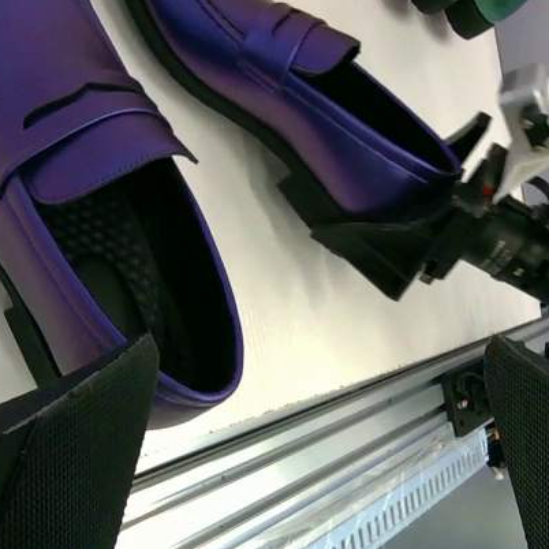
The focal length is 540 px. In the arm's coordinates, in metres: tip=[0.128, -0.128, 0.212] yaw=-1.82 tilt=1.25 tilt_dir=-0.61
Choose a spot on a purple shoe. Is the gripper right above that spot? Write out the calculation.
Purple shoe: at (25, 123)
Going straight down, the gripper lands at: (48, 374)
Gap right in the image ≈ -0.045 m
Gap up in the image ≈ 0.103 m
Image right, in the arm's axes = (cos(yaw), sin(yaw)) = (cos(-1.82), sin(-1.82)) = (-0.247, -0.969)
Image up, in the arm's axes = (-sin(yaw), cos(yaw)) = (0.969, -0.247)
Move = gap right × image right + gap up × image up = -0.045 × (-0.247, -0.969) + 0.103 × (0.969, -0.247) = (0.111, 0.018) m
Goal = tip + move = (0.128, -0.128) + (0.111, 0.018) = (0.239, -0.110) m
Length of the move = √(0.111² + 0.018²) = 0.112 m
Lined up (within 0.02 m)? 0.112 ≥ 0.02, so no
